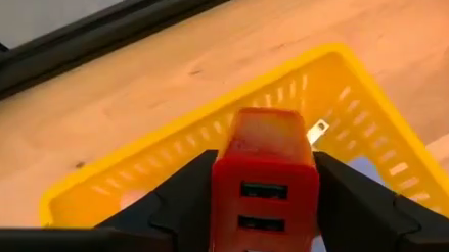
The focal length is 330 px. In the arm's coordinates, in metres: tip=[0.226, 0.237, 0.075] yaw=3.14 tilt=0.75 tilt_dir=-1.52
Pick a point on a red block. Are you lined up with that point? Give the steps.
Red block: at (263, 188)
Where the gripper would land if it went straight down: (262, 164)
Gap right in the image ≈ -0.001 m
Gap up in the image ≈ -0.012 m
Image right, in the arm's axes = (cos(yaw), sin(yaw)) = (cos(3.14), sin(3.14)) = (-1.000, 0.002)
Image up, in the arm's axes = (-sin(yaw), cos(yaw)) = (-0.002, -1.000)
Move = gap right · image right + gap up · image up = -0.001 · (-1.000, 0.002) + (-0.012) · (-0.002, -1.000) = (0.001, 0.012) m
Target = tip + move = (0.226, 0.237) + (0.001, 0.012) = (0.227, 0.249) m
Length of the move = √(0.001² + 0.012²) = 0.012 m
Lined up (within 0.02 m)? 0.012 < 0.02, so yes
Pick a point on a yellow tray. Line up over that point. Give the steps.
Yellow tray: at (366, 124)
Where the gripper would land if it went straight down: (262, 164)
Gap right in the image ≈ 0.051 m
Gap up in the image ≈ 0.027 m
Image right, in the arm's axes = (cos(yaw), sin(yaw)) = (cos(3.14), sin(3.14)) = (-1.000, 0.002)
Image up, in the arm's axes = (-sin(yaw), cos(yaw)) = (-0.002, -1.000)
Move = gap right · image right + gap up · image up = 0.051 · (-1.000, 0.002) + 0.027 · (-0.002, -1.000) = (-0.051, -0.027) m
Target = tip + move = (0.226, 0.237) + (-0.051, -0.027) = (0.175, 0.210) m
Length of the move = √((-0.051)² + (-0.027)²) = 0.058 m
Lined up before moving (within 0.02 m)? 0.058 ≥ 0.02, so no
